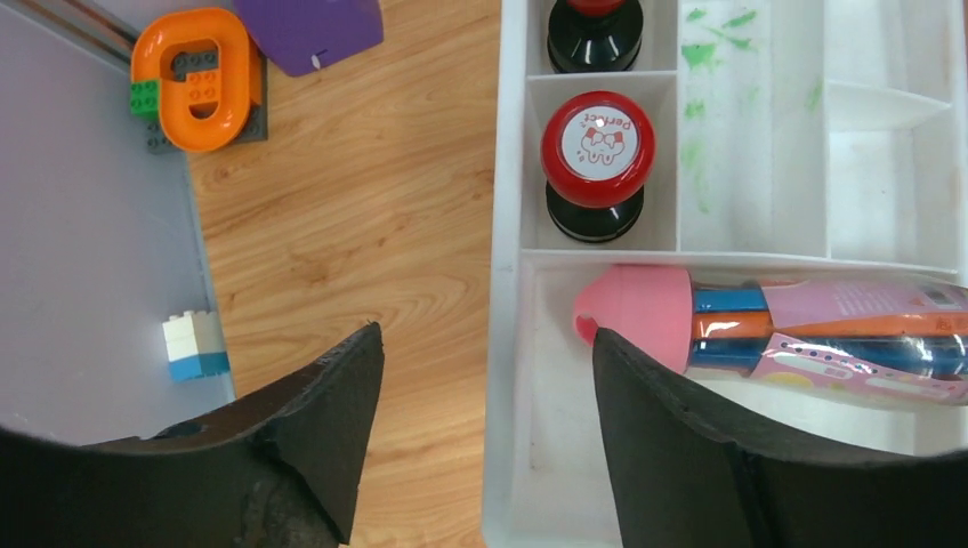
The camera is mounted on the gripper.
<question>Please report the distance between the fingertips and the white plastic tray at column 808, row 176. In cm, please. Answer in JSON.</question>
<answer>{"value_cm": 14}</answer>
